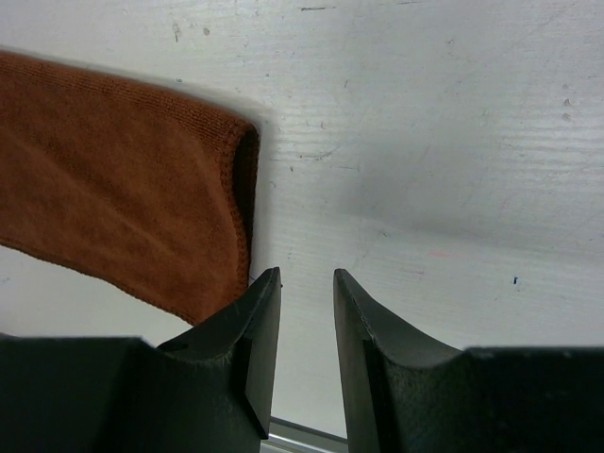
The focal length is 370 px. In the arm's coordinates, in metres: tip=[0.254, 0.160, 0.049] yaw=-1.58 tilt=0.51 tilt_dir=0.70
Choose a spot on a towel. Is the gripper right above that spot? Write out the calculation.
Towel: at (113, 179)
Going straight down, the gripper lands at: (335, 231)
Offset right in the image: about -0.129 m
Offset up in the image: about 0.014 m
Image right, in the arm's axes = (cos(yaw), sin(yaw)) = (cos(-1.58), sin(-1.58)) = (-0.009, -1.000)
Image up, in the arm's axes = (-sin(yaw), cos(yaw)) = (1.000, -0.009)
Move = offset right * image right + offset up * image up = -0.129 * (-0.009, -1.000) + 0.014 * (1.000, -0.009) = (0.015, 0.129) m
New position = tip + move = (0.254, 0.160) + (0.015, 0.129) = (0.269, 0.289) m
Distance to move = sqrt(0.015^2 + 0.129^2) = 0.130 m
Lined up (within 0.02 m)? 0.130 >= 0.02, so no
